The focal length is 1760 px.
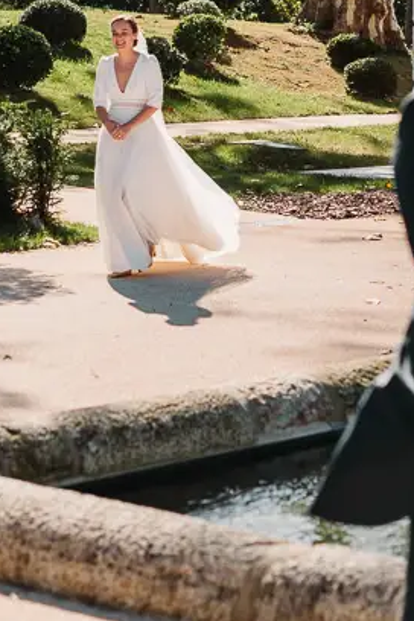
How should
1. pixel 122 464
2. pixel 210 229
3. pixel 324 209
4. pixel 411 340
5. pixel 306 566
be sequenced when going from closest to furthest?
pixel 411 340 → pixel 306 566 → pixel 122 464 → pixel 210 229 → pixel 324 209

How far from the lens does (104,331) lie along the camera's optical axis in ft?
32.9

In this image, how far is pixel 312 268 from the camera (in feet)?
41.8

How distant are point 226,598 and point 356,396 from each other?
2837mm

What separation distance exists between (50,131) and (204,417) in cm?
845

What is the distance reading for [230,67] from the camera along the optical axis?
3219 centimetres

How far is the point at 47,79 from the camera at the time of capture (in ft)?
92.8

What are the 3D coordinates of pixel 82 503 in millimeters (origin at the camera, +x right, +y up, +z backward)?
(-379, -586, -5468)

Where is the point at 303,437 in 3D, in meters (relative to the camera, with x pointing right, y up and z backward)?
(0.41, -0.53, -7.51)

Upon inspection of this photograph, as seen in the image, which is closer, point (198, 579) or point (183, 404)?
point (198, 579)

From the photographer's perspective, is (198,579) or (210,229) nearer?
(198,579)

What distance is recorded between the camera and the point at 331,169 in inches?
843

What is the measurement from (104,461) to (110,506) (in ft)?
4.51

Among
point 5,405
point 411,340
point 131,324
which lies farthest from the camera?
point 131,324

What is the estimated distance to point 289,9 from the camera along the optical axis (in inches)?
2072

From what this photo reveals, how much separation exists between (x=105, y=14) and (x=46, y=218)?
21615 mm

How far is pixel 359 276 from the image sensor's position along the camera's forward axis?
12.3m

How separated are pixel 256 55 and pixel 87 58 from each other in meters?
4.43

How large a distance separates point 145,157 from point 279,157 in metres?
9.94

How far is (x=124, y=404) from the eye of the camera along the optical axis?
276 inches

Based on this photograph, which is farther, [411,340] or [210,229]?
[210,229]

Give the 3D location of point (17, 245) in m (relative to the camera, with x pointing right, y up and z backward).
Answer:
(-1.51, 0.52, -14.07)

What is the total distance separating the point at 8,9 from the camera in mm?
34349
